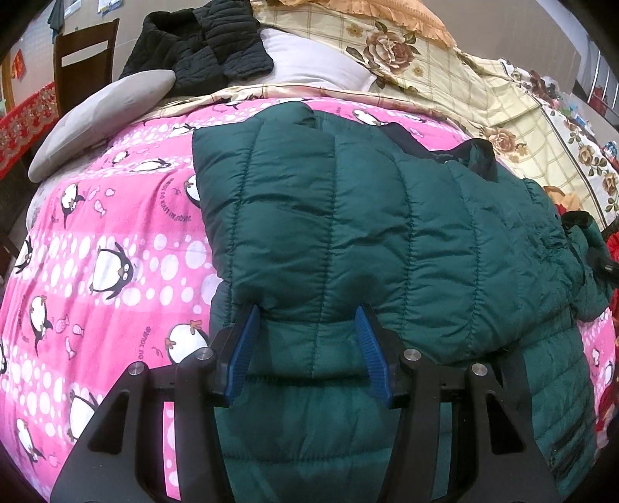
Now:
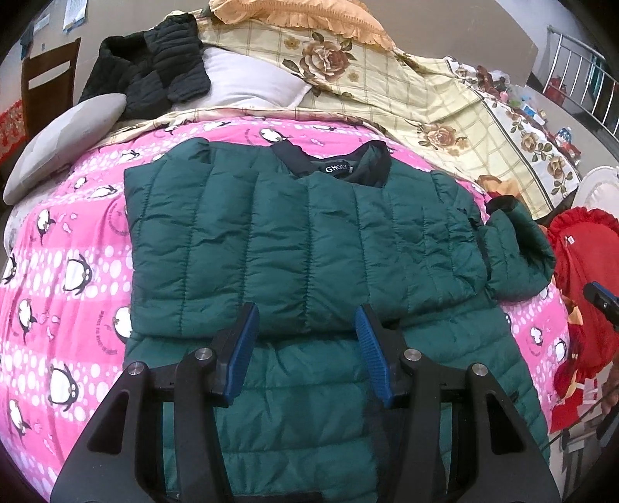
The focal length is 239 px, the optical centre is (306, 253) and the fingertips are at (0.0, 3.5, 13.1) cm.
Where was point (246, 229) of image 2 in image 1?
[409, 224]
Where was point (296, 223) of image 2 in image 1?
[461, 218]
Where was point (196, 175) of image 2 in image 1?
[318, 142]
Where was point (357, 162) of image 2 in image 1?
[465, 160]
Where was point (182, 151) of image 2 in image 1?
[283, 115]
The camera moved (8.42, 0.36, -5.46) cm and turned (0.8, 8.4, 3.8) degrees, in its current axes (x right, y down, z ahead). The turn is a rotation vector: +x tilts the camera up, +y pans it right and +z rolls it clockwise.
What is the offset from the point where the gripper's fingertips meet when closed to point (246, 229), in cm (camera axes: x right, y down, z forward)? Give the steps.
In image 1: (409, 224)
Lens distortion: small
Corrected for the turn = (409, 224) rotated by (-0.8, -8.4, -3.8) degrees = (368, 223)
Parallax in x = 368 - 246 = 122 px
Pixels from centre = 368 - 306 = 62 px
Depth = (focal length * move right - pixels from centre * move ahead) / parallax = (239 * 8.42 - 62 * (-5.46)) / 122 = (2012.38 - (-338.52)) / 122 = 2350.9 / 122 = 19.3 cm
Right of the camera ≈ -5.0 cm
Down from the camera ≈ -2.0 cm
From the fingertips = (right, down, depth) - fingertips = (-5.0, -2.0, 19.3) - (0.0, 3.5, 13.1) = (-5.0, -5.5, 6.2) cm
Is that point where the fingertips would close? no
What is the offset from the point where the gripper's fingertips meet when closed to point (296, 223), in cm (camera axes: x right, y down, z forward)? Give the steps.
In image 1: (461, 218)
Lens distortion: too large to triangulate
Depth by eye ≈ 19.4 cm
Right of the camera = (x - centre x) * depth / focal length = (296 - 306) * 19.4 / 239 = -0.8 cm
Down from the camera = (y - centre y) * depth / focal length = (223 - 253) * 19.4 / 239 = -2.4 cm
From the fingertips = (right, down, depth) - fingertips = (-0.8, -2.4, 19.4) - (0.0, 3.5, 13.1) = (-0.8, -5.9, 6.3) cm
Is that point where the fingertips would close? no
